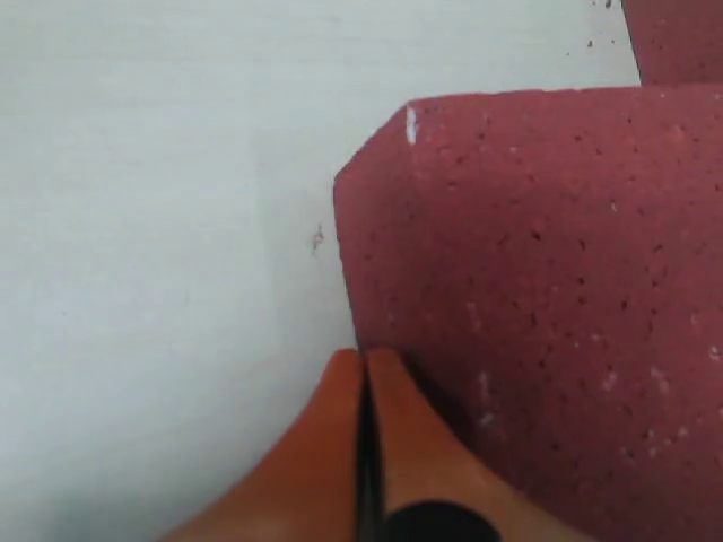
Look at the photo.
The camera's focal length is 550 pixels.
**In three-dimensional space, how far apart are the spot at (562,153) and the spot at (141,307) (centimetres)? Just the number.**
10.1

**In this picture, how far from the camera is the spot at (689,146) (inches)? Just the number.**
5.3

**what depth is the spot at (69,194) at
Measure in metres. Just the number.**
0.129

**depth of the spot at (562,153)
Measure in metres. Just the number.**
0.121

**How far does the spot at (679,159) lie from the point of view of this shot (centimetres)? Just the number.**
13.3

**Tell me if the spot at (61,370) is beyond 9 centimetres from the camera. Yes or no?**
yes

